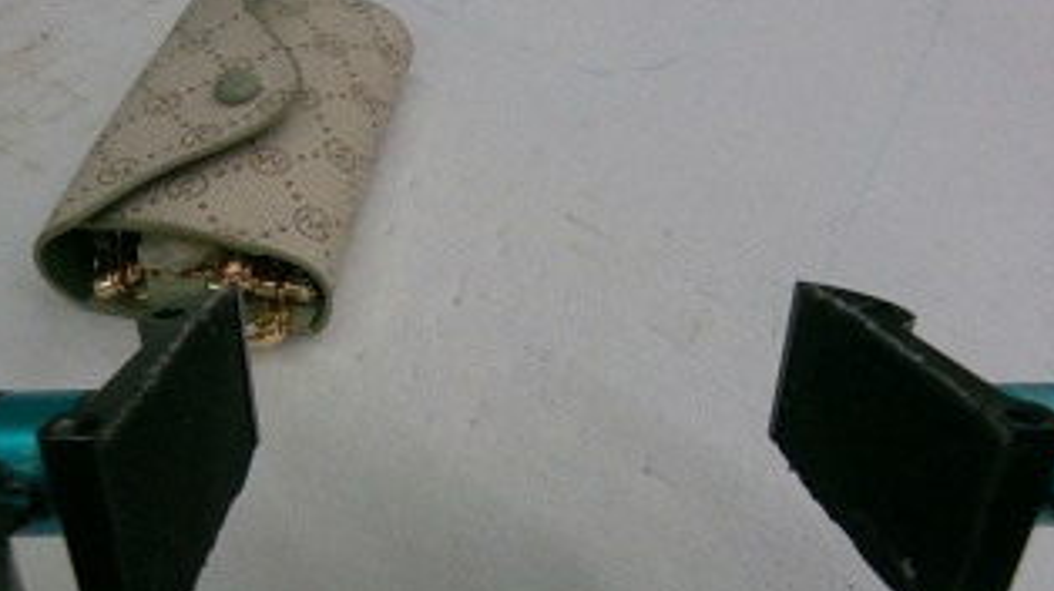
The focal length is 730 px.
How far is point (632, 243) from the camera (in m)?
0.19
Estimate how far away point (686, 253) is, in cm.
18.9
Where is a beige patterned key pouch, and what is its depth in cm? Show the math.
Position in the image: (213, 199)
Edges: (116, 117), (359, 195)
Size in pixels = sqrt((359 - 116)^2 + (195 - 117)^2) = 255 px
Real size ≈ 5.5 cm
Depth = focal length * real size / size in pixels = 730 * 5.5 / 255 = 15.7 cm
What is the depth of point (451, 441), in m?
0.15
